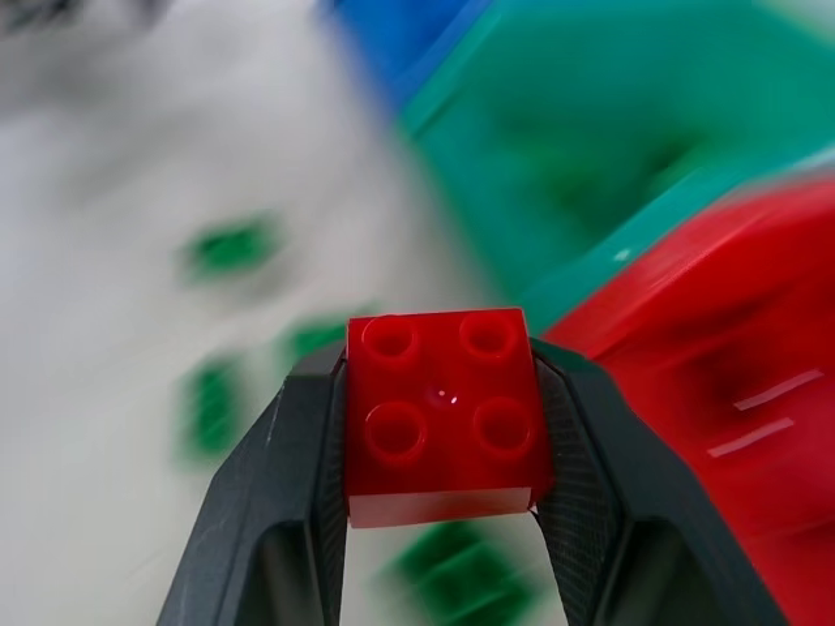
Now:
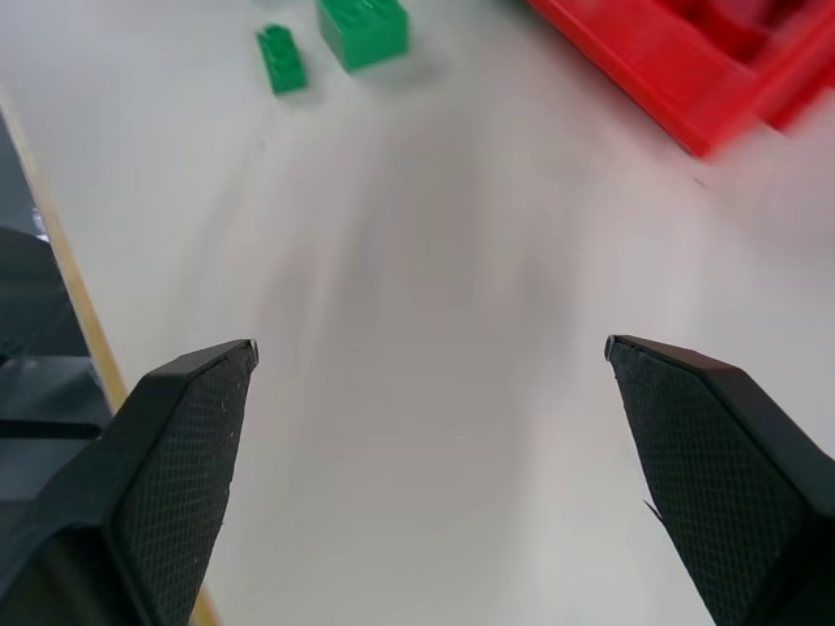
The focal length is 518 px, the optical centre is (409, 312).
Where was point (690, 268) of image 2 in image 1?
out of view
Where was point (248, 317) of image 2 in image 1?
out of view
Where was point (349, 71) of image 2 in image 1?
hidden
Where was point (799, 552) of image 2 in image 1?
on the gripper
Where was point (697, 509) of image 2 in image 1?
on the gripper
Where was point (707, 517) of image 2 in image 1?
on the gripper
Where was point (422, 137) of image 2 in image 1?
hidden
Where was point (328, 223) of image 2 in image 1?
out of view
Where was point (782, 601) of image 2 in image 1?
on the gripper
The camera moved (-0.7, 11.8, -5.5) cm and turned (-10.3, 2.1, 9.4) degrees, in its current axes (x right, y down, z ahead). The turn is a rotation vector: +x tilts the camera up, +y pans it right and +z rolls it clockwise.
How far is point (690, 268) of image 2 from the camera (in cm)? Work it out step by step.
Match in image 1: out of view, so can't triangulate
Depth ≈ 20.2 cm
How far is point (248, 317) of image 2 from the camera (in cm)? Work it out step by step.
Match in image 1: out of view, so can't triangulate
Depth ≈ 19.8 cm
